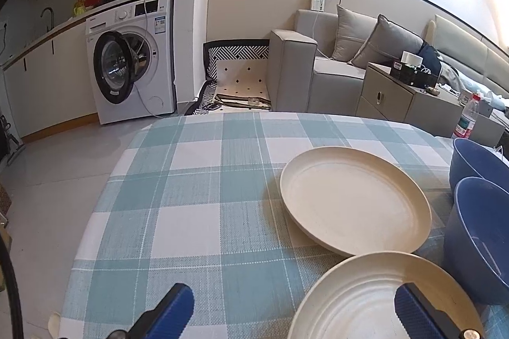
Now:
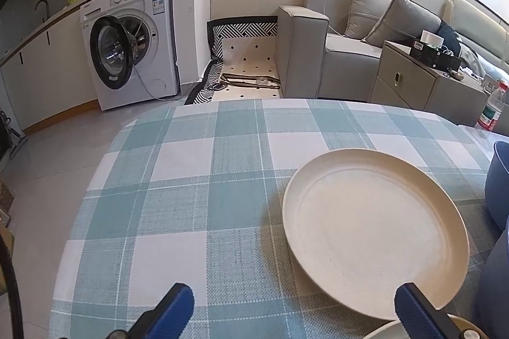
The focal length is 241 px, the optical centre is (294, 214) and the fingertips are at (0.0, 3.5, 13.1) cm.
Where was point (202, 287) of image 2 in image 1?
[216, 241]
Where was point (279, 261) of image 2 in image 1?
[277, 223]
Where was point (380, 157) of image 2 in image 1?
[356, 153]
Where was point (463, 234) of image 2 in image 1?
[426, 207]
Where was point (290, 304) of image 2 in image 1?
[286, 252]
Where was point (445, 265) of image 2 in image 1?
[413, 232]
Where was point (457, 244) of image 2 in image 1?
[422, 217]
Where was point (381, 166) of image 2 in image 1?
[358, 161]
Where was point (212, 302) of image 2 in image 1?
[224, 251]
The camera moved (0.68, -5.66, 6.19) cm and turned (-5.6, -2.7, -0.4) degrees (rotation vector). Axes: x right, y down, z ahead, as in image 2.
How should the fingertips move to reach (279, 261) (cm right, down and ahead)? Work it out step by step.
Match in image 1: (277, 223)
Lens distortion: small
With the camera's turn undone = (277, 223) rotated by (5.6, 2.7, 0.4) degrees = (288, 199)
Shift in y = 199 - 261 = -62 px
Pixels from centre = 199 - 214 = -15 px
Depth = (focal length * move down - pixels from centre * move ahead) / shift = (241 * (-5.66) - (-15) * 6.19) / (-62) = (-1364.06 - (-92.85)) / (-62) = -1271.21 / (-62) = 20.5 cm
Right of the camera = (x - centre x) * depth / focal length = (279 - 294) * 20.5 / 241 = -1.3 cm
Down from the camera = (y - centre y) * depth / focal length = (261 - 214) * 20.5 / 241 = 4.0 cm
From the fingertips = (right, down, depth) - fingertips = (-1.3, 4.0, 20.5) - (0.0, 3.5, 13.1) = (-1.3, 0.5, 7.4) cm
Between the fingers? no
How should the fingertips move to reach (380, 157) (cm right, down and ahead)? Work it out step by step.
Match in image 1: (356, 153)
Lens distortion: small
With the camera's turn undone = (356, 153) rotated by (5.6, 2.7, 0.4) degrees = (371, 127)
Shift in y = 127 - 157 = -30 px
Pixels from centre = 127 - 214 = -87 px
Depth = (focal length * move down - pixels from centre * move ahead) / shift = (241 * (-5.66) - (-87) * 6.19) / (-30) = (-1364.06 - (-538.53)) / (-30) = -825.53 / (-30) = 27.5 cm
Right of the camera: about 10.4 cm
Down from the camera: about -7.0 cm
From the fingertips = (right, down, depth) - fingertips = (10.4, -7.0, 27.5) - (0.0, 3.5, 13.1) = (10.4, -10.5, 14.4) cm
Between the fingers? no
